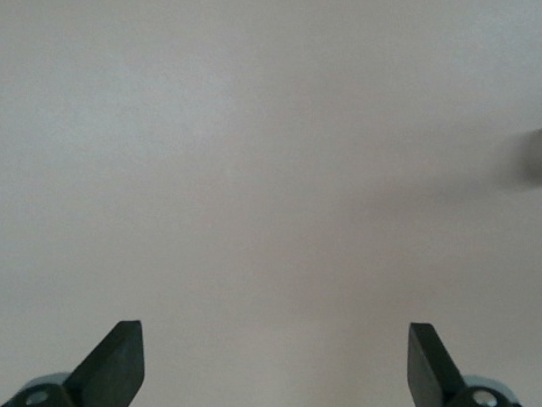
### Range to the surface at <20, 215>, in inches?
It's roughly 26.3in from the lens.

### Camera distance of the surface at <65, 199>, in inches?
25.9in from the camera.

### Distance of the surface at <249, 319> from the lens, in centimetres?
Around 67.5cm.

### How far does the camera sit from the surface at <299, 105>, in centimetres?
Roughly 60.7cm.

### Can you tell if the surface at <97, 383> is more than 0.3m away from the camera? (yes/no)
No.

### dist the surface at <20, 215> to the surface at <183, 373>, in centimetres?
Roughly 33.0cm in a straight line.

